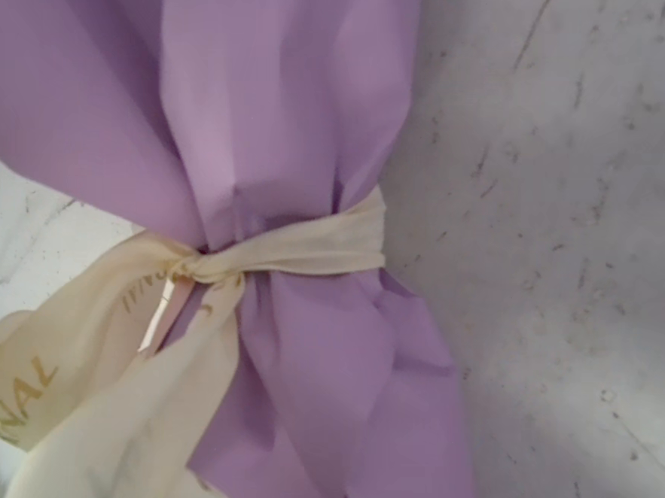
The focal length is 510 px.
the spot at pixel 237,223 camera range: 112 mm
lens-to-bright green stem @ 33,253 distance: not in the image
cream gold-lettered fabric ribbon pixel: 314,246
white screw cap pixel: no white screw cap in view
